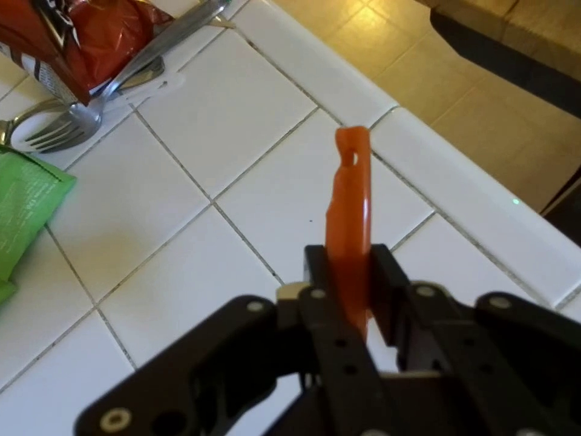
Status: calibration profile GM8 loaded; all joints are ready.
Operator: camera to the spot near column 352, row 187 distance pls
Answer in a sentence.
Robot: The z-distance from the camera to the spot near column 352, row 187 is 15.9 cm.
Operator: I need to know if the counter near column 181, row 297 is closer than 50 cm to the camera. Return a boolean.
Robot: true
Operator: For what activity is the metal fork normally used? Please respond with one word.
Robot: Eating
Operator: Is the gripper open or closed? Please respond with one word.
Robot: Closed
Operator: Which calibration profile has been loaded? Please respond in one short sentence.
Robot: The loaded calibration profile is GM8.
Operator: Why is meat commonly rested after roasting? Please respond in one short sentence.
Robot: Resting helps the meat retain its juices when it is carved.
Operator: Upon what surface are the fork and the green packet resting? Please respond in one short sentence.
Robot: They are resting on a white tiled counter.
